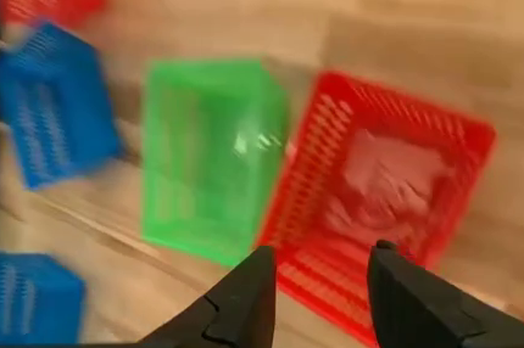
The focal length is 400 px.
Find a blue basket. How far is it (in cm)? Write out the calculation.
Location: (55, 111)
Edge pixels: (32, 33), (76, 176)
Apparent span = sqrt((76 - 32)^2 + (176 - 33)^2) = 150 px
Physical span: about 15.9 cm
Distance = focal length * physical span / apparent span = 400 * 15.9 / 150 = 42.4 cm
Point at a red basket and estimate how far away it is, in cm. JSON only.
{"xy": [383, 168], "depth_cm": 29.6}
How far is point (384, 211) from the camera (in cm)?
29.8
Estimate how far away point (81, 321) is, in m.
0.495
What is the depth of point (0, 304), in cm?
49.5
